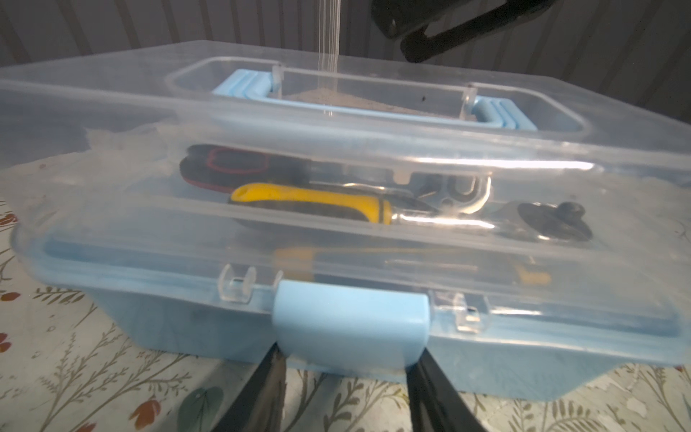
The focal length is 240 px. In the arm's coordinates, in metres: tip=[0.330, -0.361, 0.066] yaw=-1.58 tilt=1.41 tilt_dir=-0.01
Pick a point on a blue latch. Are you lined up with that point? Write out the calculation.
Blue latch: at (351, 321)
Going straight down, the gripper lands at: (344, 356)
Offset right in the picture ≈ 0.001 m
Offset up in the picture ≈ -0.008 m, ignoring height (the point only appears above the landing spot because of the viewpoint)
Picture right, in the arm's axes = (cos(yaw), sin(yaw)) = (cos(-1.58), sin(-1.58)) = (-0.009, -1.000)
Picture up, in the arm's axes = (-sin(yaw), cos(yaw)) = (1.000, -0.009)
Move = offset right · picture right + offset up · picture up = 0.001 · (-0.009, -1.000) + (-0.008) · (1.000, -0.009) = (-0.008, -0.001) m
New position = tip + move = (0.330, -0.361) + (-0.008, -0.001) = (0.322, -0.362) m
Distance to move = √((-0.008)² + (-0.001)²) = 0.008 m
Lined up (within 0.02 m)? 0.008 < 0.02, so yes
